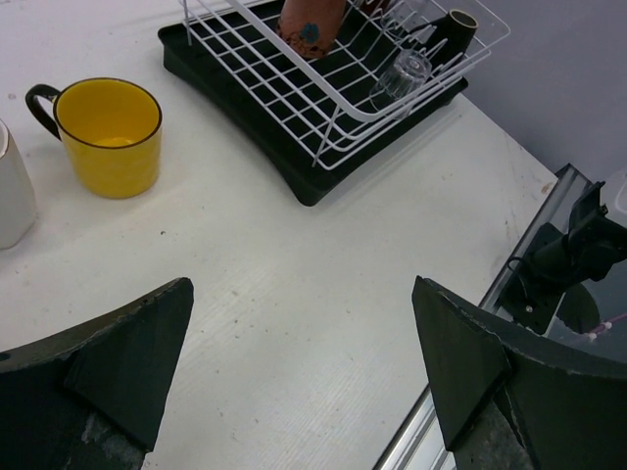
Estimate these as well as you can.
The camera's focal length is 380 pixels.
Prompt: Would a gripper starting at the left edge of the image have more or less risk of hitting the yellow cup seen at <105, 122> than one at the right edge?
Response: More

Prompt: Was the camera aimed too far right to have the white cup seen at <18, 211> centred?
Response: Yes

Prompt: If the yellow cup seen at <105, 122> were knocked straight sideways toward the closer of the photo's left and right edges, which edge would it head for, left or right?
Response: Left

